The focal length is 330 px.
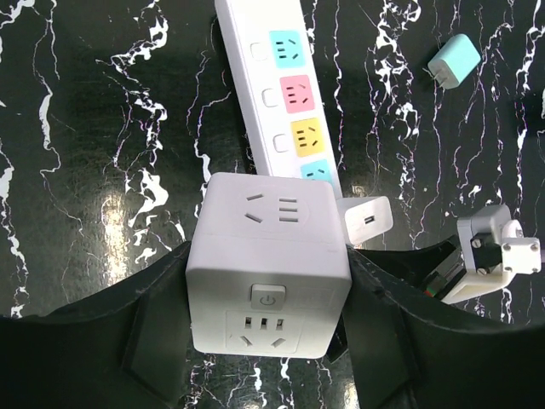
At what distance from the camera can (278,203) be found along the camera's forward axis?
0.136m

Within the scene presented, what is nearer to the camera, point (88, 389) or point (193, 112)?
point (88, 389)

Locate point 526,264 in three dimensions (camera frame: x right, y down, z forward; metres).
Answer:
(0.153, 0.034, 0.198)

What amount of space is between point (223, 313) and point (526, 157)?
0.512 metres

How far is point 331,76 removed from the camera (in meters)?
0.364

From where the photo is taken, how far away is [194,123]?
0.330 m

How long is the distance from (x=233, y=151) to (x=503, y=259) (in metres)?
0.248

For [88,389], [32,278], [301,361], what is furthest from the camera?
[301,361]

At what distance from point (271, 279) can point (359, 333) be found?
34mm

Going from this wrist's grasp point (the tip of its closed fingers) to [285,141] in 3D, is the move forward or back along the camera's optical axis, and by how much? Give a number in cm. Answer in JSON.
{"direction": "forward", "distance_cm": 15.5}

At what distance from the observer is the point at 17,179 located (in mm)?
293

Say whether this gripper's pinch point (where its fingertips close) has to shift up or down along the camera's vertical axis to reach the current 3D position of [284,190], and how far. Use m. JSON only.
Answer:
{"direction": "up", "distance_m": 0.027}

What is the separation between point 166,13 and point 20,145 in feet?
0.587

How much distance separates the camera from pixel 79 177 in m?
0.306

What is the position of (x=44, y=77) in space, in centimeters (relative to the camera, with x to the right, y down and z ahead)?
(-20.2, -11.4, 28.9)

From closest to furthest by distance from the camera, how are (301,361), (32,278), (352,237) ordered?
1. (352,237)
2. (32,278)
3. (301,361)

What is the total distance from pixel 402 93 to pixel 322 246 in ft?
1.103

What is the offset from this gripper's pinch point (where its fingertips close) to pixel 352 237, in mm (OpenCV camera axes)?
(67, 5, 128)

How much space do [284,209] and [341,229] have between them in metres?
0.024

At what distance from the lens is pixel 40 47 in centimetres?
28.6

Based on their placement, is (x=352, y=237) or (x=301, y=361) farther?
(x=301, y=361)

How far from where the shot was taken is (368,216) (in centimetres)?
28.8

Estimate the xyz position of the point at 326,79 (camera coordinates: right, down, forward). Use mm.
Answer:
(58, -140, 363)

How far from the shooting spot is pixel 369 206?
0.288 metres

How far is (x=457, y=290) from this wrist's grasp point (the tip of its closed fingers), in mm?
161

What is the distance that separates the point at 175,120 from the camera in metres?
0.324
